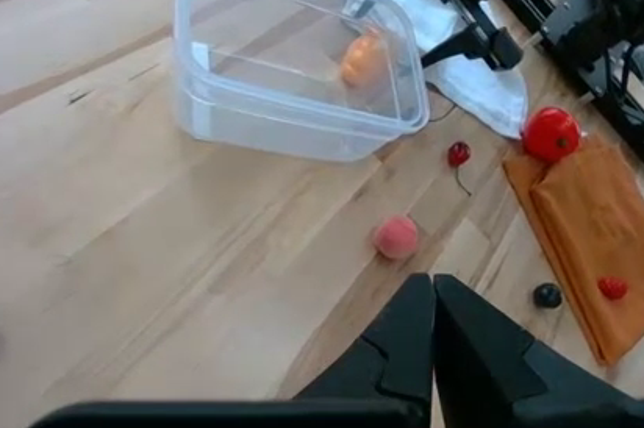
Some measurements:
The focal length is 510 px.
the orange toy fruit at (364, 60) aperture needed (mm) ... 47
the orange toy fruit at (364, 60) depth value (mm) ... 417
